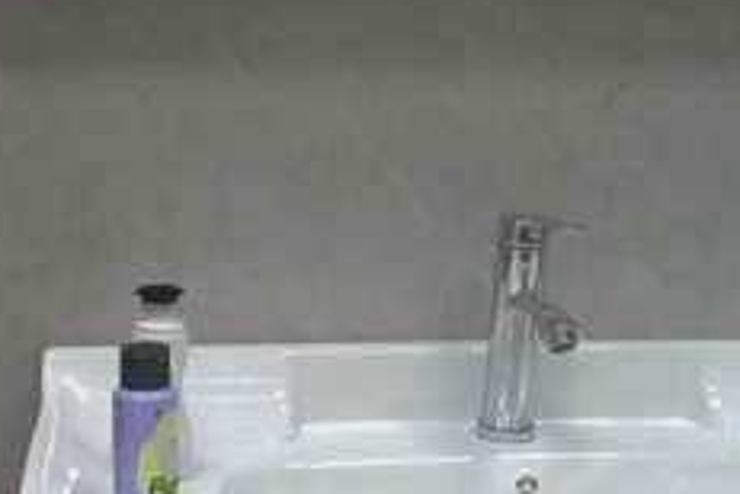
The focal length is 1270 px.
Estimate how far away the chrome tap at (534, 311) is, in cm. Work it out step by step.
True size ≈ 17.7 cm
Edge pixels: (520, 441), (545, 214)
Size in pixels = √((545 - 520)² + (441 - 214)²) = 228 px
Depth = focal length · true size / size in pixels = 1270 · 17.7 / 228 = 98.6 cm
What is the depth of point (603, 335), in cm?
102.8
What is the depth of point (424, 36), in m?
0.96
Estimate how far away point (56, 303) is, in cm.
98.3
